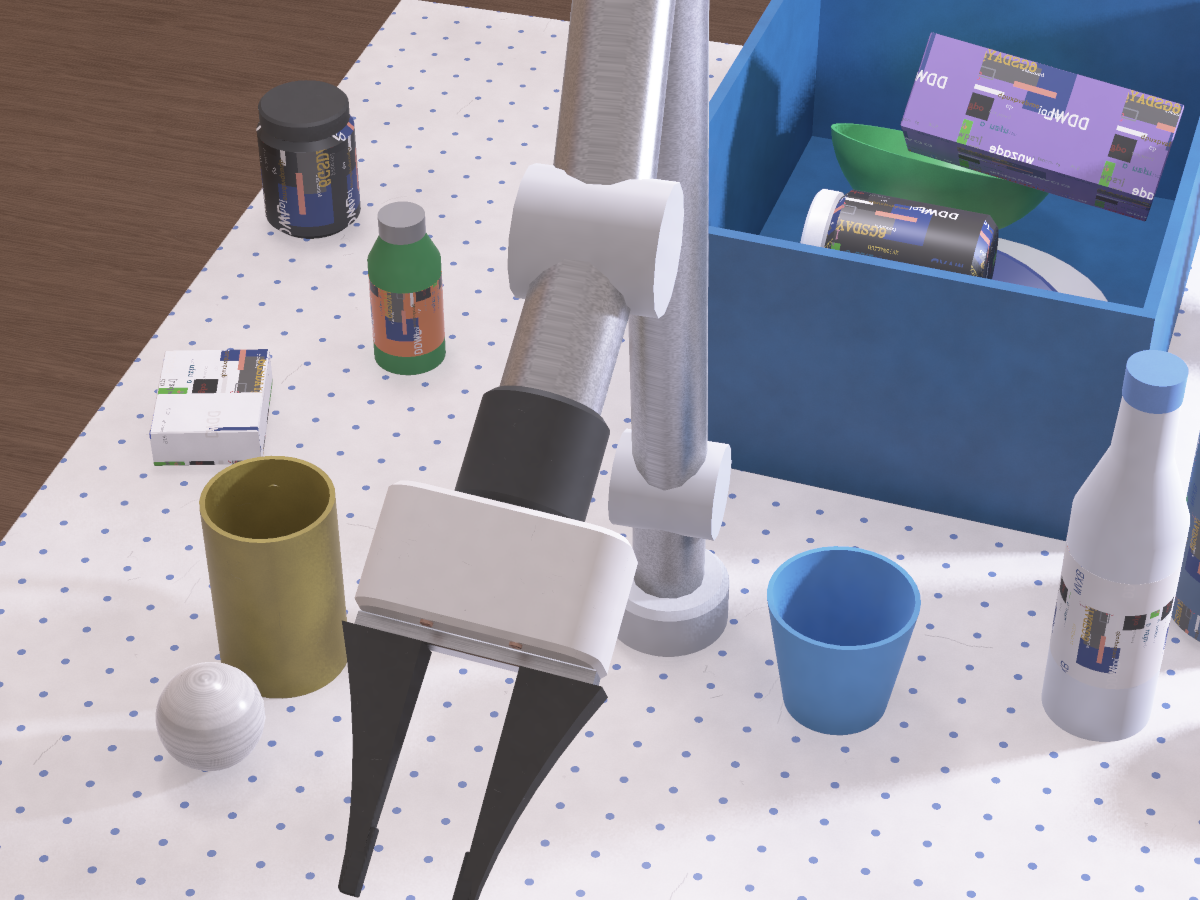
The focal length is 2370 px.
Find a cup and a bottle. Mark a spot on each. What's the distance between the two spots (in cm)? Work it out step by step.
Cup: pixel (840, 615), depth ~ 131.5 cm
Bottle: pixel (1121, 564), depth ~ 120.7 cm
Difference in the image plane ~ 13.6 cm
Depth difference = 131.5 - 120.7 = 10.8 cm
Total distance = sqrt(difference in the image plane**2 + depth difference**2) = sqrt(13.6**2 + 10.8**2) = 17.4 cm
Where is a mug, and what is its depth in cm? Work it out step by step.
Location: (276, 578)
Edges: (261, 457), (291, 697)
Apparent size = sqrt((291 - 261)**2 + (697 - 457)**2) = 242 px
Physical size ~ 13.4 cm
Depth = focal length * physical size / apparent size = 2370 * 13.4 / 242 = 131.2 cm
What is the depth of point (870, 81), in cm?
172.5
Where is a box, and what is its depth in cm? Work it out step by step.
Location: (211, 407)
Edges: (154, 408), (269, 406)
Apparent size = sqrt((269 - 154)**2 + (408 - 406)**2) = 115 px
Physical size ~ 7.1 cm
Depth = focal length * physical size / apparent size = 2370 * 7.1 / 115 = 146.3 cm
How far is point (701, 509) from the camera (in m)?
1.271
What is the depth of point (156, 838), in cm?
123.2
